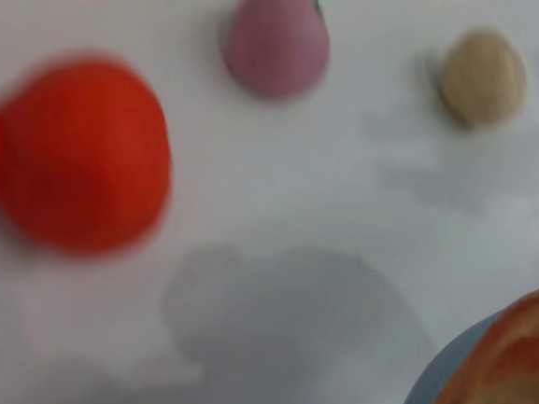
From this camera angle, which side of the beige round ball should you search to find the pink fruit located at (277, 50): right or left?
Left.
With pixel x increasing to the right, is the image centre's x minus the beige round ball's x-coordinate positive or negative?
Negative.
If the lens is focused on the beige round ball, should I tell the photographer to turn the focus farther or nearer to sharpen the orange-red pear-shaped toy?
Nearer.
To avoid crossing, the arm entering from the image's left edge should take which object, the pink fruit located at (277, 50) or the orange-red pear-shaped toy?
The orange-red pear-shaped toy.
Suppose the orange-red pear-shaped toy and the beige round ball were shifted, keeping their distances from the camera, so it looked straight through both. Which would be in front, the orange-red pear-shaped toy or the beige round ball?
The orange-red pear-shaped toy.
